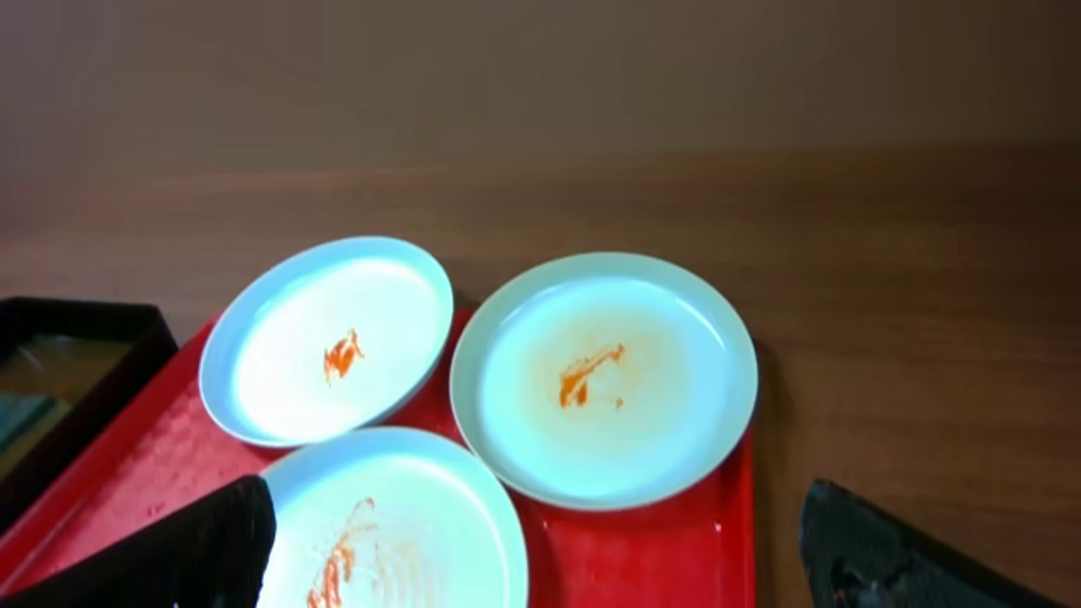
(1) Would the gripper, opening to 10 cm, be too small for the plate located at (605,370)? (Y/N)
Solution: Y
(2) What camera-frame translation would place the plate located at (605,370) exactly where the tray located at (662,554) is (left/right, up/down, forward/back)? Give it in centimetres.
Solution: right 1.9 cm, then down 8.3 cm, then back 7.7 cm
